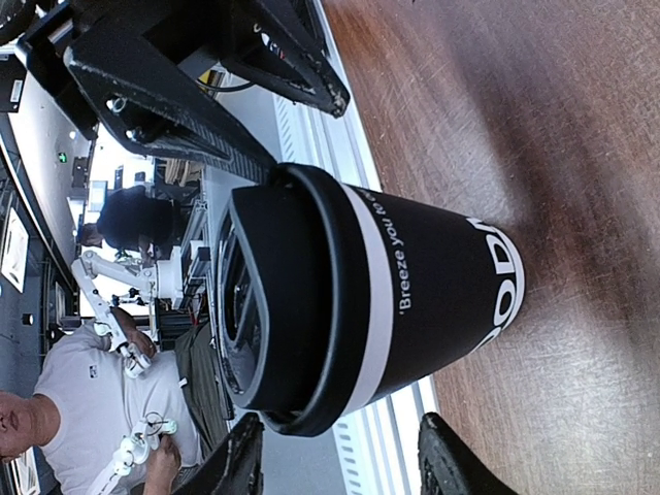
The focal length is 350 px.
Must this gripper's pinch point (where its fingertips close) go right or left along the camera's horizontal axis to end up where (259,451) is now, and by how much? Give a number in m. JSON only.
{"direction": "left", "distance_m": 0.024}

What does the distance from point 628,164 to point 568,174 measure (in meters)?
0.03

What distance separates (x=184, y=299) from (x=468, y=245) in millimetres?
938

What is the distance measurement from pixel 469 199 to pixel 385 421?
0.529ft

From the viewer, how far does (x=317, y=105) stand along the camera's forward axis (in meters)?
0.13

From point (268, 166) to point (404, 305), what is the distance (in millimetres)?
57

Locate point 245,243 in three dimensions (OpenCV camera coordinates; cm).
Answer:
(-2.2, 0.0, 8.6)

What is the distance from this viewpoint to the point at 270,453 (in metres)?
0.41

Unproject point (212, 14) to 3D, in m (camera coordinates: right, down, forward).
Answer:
(-0.052, -0.098, 0.120)

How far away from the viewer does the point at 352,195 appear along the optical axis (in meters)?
0.10

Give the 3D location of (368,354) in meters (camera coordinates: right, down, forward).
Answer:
(0.008, 0.028, 0.085)

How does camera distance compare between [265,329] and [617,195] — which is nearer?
[265,329]

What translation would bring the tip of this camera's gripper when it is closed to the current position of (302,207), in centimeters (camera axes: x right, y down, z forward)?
(-1.1, -6.5, 0.4)

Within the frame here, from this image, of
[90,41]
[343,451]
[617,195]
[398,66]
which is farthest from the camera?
[343,451]

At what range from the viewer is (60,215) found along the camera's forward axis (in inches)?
130.80

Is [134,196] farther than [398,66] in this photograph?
Yes

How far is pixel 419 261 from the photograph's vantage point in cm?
10.0

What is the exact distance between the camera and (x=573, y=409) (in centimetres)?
11.8

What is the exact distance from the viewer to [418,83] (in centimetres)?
20.4

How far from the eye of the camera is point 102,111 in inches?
4.15

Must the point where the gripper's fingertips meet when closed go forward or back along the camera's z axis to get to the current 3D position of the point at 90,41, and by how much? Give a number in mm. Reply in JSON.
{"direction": "back", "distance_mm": 17}

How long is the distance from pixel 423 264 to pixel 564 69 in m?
0.12

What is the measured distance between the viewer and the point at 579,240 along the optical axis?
123mm

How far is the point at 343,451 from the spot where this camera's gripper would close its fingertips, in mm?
213

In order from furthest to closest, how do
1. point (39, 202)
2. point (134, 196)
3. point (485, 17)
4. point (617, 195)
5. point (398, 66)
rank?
point (39, 202) > point (134, 196) > point (398, 66) > point (485, 17) > point (617, 195)

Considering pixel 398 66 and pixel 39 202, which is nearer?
pixel 398 66

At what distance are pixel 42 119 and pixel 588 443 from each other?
4.50m
